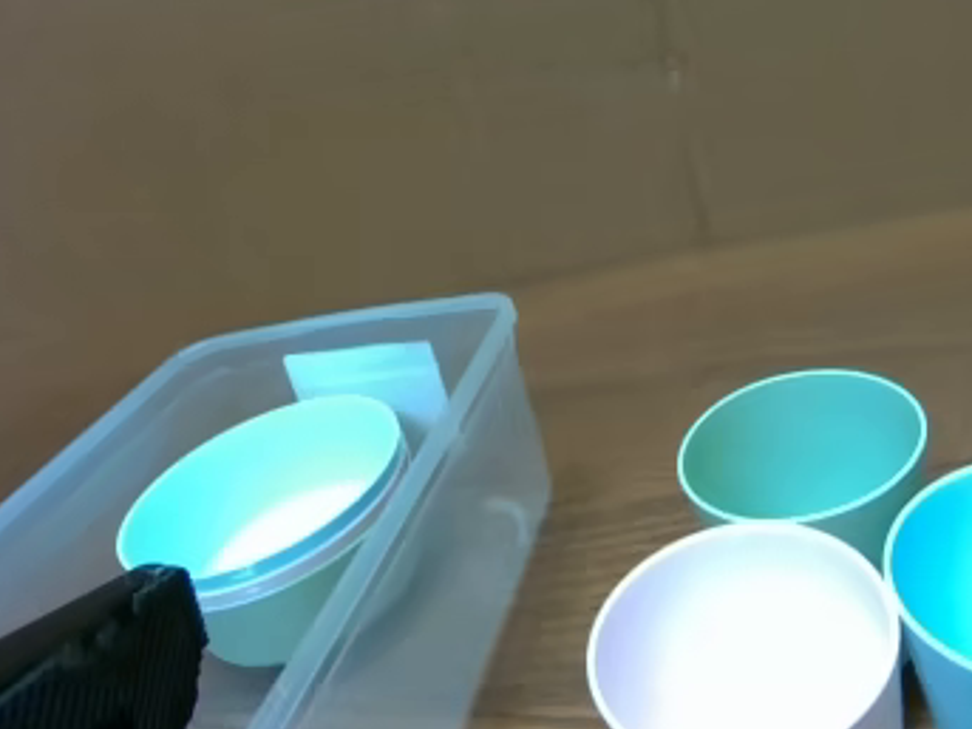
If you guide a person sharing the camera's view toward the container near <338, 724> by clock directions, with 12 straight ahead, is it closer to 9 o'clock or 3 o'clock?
9 o'clock

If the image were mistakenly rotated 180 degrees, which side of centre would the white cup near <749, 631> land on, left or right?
left

